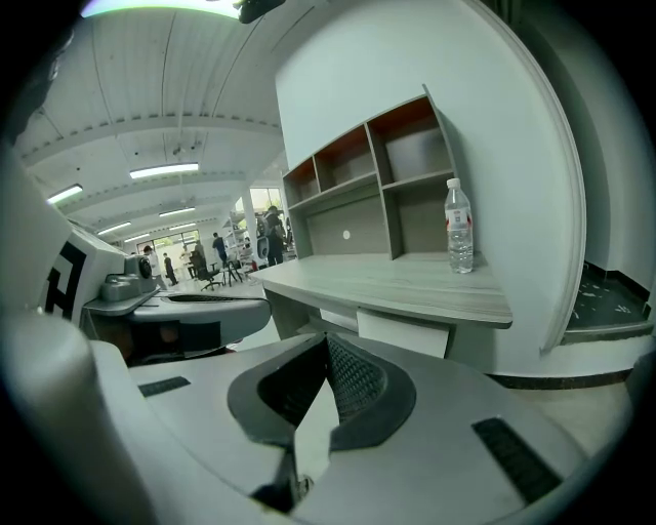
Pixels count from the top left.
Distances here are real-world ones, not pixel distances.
Euclidean distance the spot at (331, 167) to the spot at (235, 234): 383.7 cm
Euclidean distance the spot at (272, 158) to the spot at (421, 166): 330.3 cm
Euclidean distance the spot at (212, 134) to the spot at (382, 184): 287.3 cm
lens-to-spot at (212, 134) distance: 168.0 cm
the spot at (421, 166) compared to the spot at (235, 234), nearer: The spot at (421, 166)
the spot at (331, 167) depth beyond the spot at (382, 184): 22.8 cm
distance camera to the spot at (244, 323): 10.2 cm
